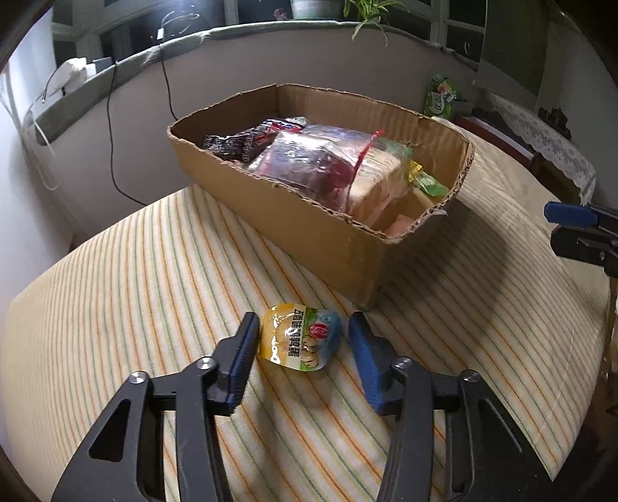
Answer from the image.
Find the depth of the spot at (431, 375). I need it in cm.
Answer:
7.0
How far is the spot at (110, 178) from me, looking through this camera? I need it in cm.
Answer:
36.6
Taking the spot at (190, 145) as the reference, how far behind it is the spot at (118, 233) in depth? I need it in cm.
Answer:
3.4
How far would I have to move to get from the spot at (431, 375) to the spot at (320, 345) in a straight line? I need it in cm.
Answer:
5.2
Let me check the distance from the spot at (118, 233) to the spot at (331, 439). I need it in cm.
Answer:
24.5
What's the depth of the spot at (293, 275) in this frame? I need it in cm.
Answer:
15.0
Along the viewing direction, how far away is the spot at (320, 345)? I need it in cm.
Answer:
10.5
